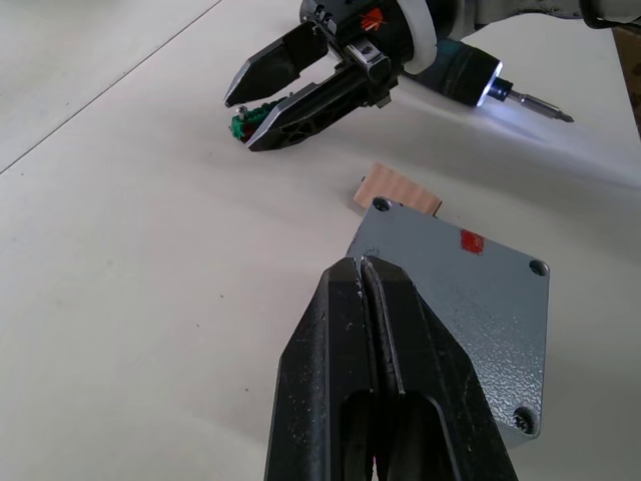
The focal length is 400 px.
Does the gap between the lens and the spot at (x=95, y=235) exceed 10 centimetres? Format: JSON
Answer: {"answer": true}
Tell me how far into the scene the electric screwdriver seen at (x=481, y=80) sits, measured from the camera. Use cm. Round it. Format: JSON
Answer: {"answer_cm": 30}
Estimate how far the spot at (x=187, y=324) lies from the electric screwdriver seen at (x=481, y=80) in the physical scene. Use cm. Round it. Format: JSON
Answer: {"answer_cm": 27}
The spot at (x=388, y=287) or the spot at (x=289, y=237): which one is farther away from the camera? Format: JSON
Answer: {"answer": "spot at (x=289, y=237)"}
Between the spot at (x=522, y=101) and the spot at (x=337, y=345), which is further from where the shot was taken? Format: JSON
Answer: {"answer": "spot at (x=522, y=101)"}
